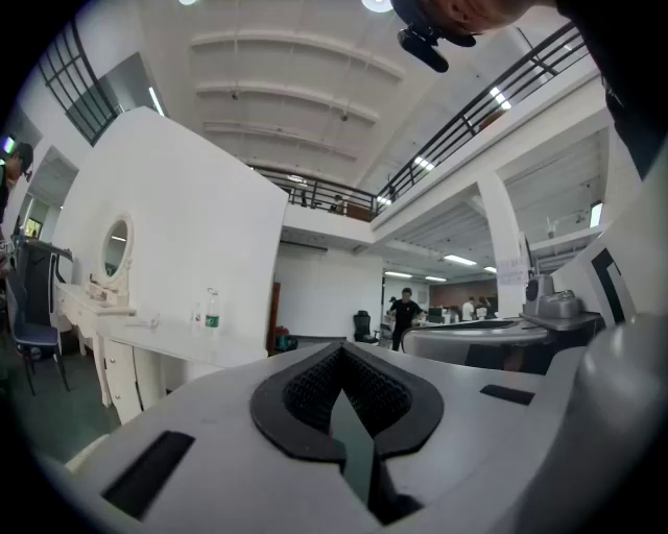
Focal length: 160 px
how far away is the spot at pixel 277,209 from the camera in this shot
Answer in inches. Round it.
51

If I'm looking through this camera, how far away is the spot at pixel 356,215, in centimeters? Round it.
344

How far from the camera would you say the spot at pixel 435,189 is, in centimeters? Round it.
172

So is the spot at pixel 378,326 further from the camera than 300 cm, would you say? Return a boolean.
true

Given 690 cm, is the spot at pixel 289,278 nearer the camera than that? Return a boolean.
true

